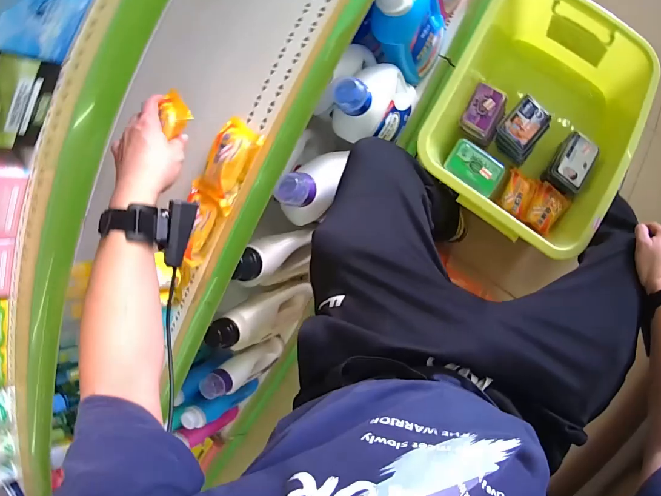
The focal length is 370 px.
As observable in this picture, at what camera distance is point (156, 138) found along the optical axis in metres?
0.34

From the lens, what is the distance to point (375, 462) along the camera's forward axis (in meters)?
0.22

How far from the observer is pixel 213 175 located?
467 mm

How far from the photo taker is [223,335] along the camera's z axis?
66.2 cm

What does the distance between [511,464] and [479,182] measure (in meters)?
0.55

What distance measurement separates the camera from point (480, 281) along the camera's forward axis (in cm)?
85.0

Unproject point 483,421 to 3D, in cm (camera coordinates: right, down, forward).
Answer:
(13.9, 15.1, 28.4)

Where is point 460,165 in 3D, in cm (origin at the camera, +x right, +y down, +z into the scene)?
(26.6, -16.3, 71.0)

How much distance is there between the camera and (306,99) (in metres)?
0.45

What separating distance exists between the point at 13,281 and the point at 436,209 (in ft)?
2.05

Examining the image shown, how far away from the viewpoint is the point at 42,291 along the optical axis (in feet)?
0.83

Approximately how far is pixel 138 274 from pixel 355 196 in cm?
28.7

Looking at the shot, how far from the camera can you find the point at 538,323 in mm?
371

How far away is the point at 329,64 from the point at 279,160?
14.3 cm

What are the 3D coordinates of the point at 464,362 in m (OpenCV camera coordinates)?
(0.148, 0.123, 0.375)

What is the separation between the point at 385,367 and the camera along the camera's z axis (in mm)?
395
